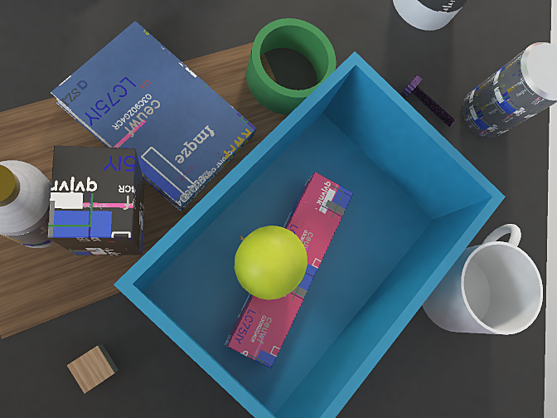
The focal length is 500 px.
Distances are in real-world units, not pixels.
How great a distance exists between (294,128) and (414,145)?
0.124 meters

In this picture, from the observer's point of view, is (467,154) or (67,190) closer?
(67,190)

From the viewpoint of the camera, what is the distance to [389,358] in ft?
1.782

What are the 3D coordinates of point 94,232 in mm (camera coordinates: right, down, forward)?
(-144, 19, 401)

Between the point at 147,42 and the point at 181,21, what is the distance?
6.3 centimetres

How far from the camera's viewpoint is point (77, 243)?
1.403 ft

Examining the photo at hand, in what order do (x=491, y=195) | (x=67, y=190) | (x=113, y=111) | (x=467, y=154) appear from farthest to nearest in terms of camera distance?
1. (x=467, y=154)
2. (x=113, y=111)
3. (x=491, y=195)
4. (x=67, y=190)

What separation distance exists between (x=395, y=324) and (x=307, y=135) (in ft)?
0.804

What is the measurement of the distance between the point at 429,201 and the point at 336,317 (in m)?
0.166

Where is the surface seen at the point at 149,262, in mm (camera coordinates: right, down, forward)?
(-101, 42, 401)

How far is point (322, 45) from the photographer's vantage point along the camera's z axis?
0.554 m

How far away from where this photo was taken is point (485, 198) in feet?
1.583

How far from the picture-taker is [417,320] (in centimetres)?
55.8

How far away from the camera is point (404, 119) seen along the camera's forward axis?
48.2 centimetres

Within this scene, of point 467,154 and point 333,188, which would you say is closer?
point 333,188

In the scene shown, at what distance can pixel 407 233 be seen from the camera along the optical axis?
1.884 feet

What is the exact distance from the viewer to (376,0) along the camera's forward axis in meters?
0.636
